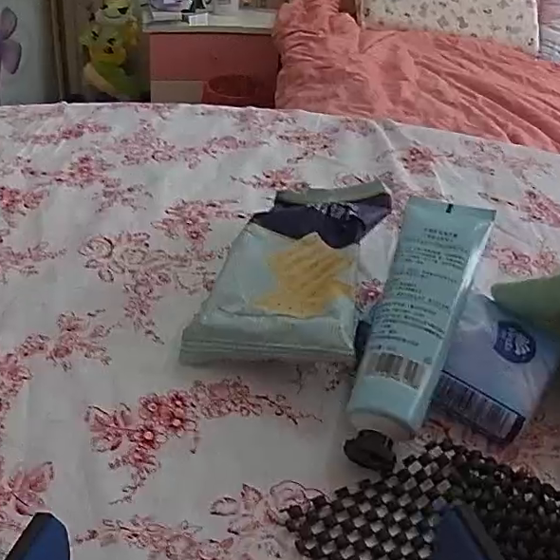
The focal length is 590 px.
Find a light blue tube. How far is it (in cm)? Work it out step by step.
Location: (444, 237)
Edge pixels: (377, 305), (453, 328)
Apparent span = √((453 − 377)² + (328 − 305)²) = 79 px
Physical span ≈ 2.8 cm
Depth = focal length × physical span / apparent span = 590 × 2.8 / 79 = 20.9 cm
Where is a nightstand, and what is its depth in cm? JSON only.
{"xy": [186, 53], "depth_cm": 171.4}
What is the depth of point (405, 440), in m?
0.184
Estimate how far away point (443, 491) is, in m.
0.180
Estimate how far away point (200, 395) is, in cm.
20.9
